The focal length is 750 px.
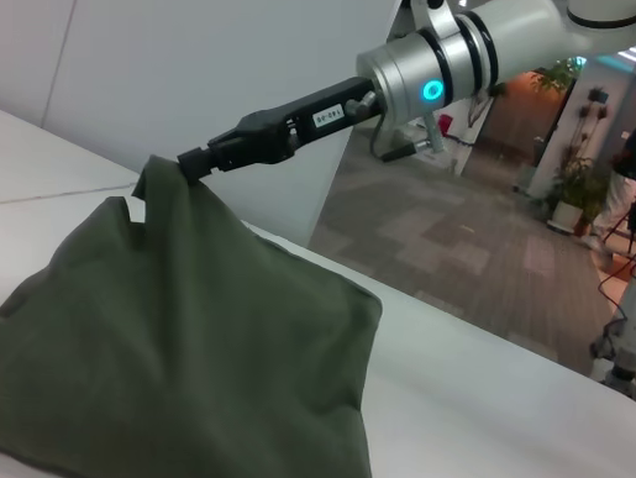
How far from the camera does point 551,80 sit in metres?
6.62

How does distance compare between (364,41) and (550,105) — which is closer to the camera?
(364,41)

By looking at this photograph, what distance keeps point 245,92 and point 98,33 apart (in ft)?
0.69

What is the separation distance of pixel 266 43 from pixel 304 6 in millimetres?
62

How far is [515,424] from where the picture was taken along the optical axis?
1.975 ft

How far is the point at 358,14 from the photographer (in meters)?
0.85

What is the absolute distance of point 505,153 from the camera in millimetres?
6805

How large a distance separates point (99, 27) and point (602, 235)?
596.0 cm

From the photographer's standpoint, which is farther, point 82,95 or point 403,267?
point 403,267

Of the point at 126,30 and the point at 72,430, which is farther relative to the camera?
the point at 126,30

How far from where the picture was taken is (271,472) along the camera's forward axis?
1.226ft

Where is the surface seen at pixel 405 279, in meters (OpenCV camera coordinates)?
(0.424, 0.197, 3.675)

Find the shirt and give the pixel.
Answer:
[166,352]

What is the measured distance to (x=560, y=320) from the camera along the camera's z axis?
398.3 cm

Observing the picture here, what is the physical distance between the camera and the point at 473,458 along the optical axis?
1.701ft

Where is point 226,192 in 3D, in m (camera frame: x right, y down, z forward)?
(-0.113, -0.058, 0.927)

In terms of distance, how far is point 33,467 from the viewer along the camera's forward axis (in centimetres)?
34.5

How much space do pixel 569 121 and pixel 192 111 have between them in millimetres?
6193
